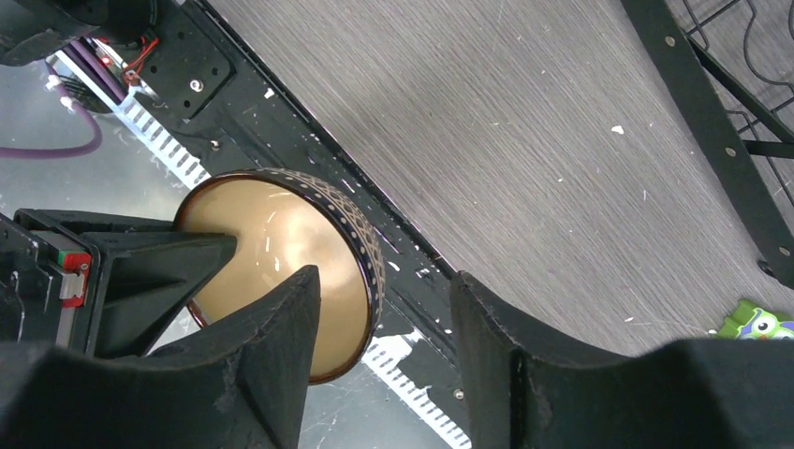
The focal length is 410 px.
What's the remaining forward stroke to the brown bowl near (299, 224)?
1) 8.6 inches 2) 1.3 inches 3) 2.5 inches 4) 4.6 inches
3)
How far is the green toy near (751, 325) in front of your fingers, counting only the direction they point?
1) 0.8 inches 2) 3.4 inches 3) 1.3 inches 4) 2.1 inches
2)
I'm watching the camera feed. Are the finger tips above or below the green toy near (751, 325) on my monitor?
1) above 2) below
1)
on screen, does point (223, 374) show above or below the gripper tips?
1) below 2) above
1)
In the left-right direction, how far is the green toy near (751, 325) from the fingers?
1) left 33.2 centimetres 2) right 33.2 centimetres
2)
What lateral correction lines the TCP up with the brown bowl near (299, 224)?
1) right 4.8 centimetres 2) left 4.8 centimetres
2)
